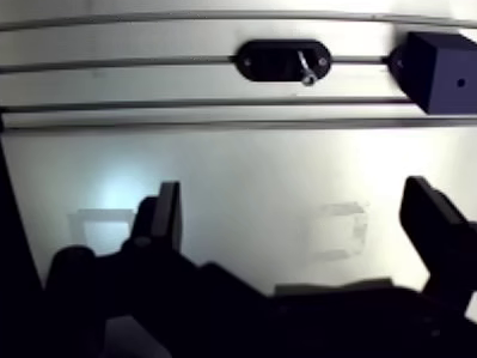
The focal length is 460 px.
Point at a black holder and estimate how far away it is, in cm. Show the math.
Location: (264, 61)
Edge pixels: (232, 62), (331, 62)
Apparent span = 331 - 232 = 99 px
Physical span: about 10.9 cm
Distance from the camera = focal length * physical span / apparent span = 460 * 10.9 / 99 = 50.6 cm
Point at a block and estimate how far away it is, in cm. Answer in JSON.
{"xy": [441, 73], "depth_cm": 43.2}
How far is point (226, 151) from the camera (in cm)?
53.2
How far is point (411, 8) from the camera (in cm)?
47.0
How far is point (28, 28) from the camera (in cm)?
46.7
